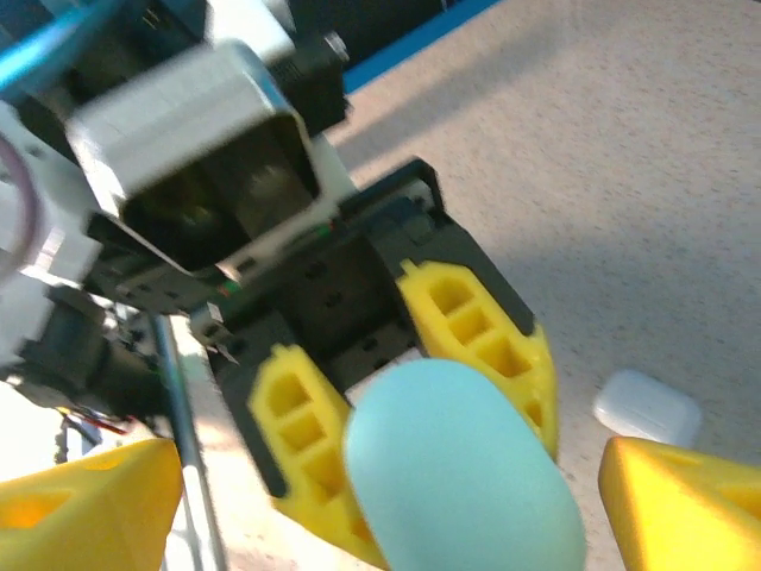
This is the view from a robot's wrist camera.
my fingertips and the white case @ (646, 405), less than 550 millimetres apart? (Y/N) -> Y
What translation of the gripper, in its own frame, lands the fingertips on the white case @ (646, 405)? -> right 170 millimetres, then down 128 millimetres, then forward 170 millimetres
